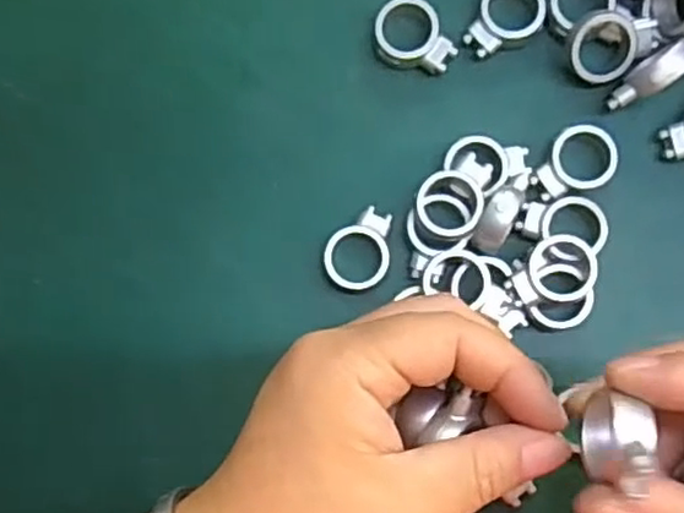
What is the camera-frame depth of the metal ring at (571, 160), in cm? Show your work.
Edges: (535, 170), (617, 169)
Physical span across the view ≈ 3.2 cm
Apparent span = √((617 - 535)² + (170 - 169)²) = 82 px
Focal length ≈ 780 px
Distance from the camera = focal length · physical span / apparent span = 780 · 3.2 / 82 = 30.4 cm
